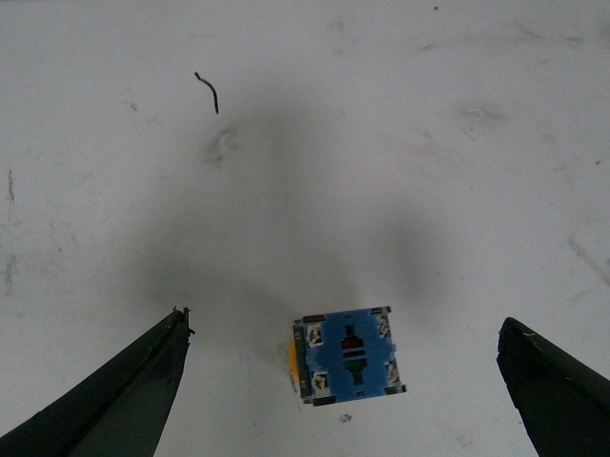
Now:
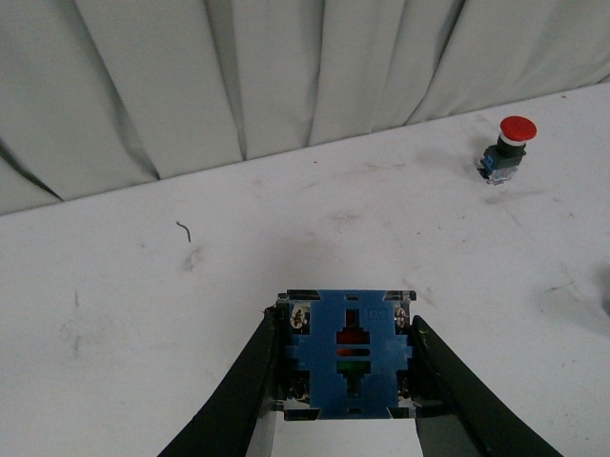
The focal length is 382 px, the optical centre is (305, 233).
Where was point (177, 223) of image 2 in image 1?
[197, 75]
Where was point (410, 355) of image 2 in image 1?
on the gripper
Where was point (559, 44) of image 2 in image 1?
out of view
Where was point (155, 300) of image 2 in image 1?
[154, 210]
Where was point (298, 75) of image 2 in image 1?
out of view
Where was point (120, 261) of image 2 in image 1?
[92, 128]
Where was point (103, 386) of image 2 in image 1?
[55, 353]
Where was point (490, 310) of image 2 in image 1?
out of view
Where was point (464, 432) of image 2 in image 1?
on the gripper
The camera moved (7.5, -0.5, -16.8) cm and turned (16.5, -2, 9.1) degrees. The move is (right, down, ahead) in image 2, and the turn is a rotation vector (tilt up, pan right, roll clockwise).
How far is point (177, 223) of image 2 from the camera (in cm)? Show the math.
Same point in image 1: (197, 75)
Lens distortion: small
Without the rotation = (197, 75) rotated by (-16.5, 2, -9.1) degrees = (204, 210)
Disparity in x = 204 − 177 = 27 px
Pixels from centre = 204 − 305 = -101 px
Depth = (focal length × move right − pixels from centre × move ahead) ÷ disparity = (382 × 7.5 − (-101) × (-16.8)) ÷ 27 = (2865 − 1696.8) ÷ 27 = 1168.2 ÷ 27 = 43.3 cm
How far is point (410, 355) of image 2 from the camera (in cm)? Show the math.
Same point in image 1: it moves with the camera, so can't triangulate
Depth by eye ≈ 8.7 cm
